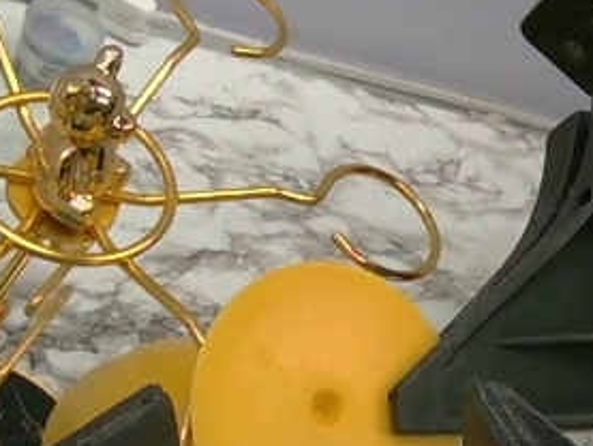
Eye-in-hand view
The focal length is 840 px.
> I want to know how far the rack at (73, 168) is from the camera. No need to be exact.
25 cm
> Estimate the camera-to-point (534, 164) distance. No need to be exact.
94 cm
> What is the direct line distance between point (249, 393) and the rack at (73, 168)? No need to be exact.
10 cm
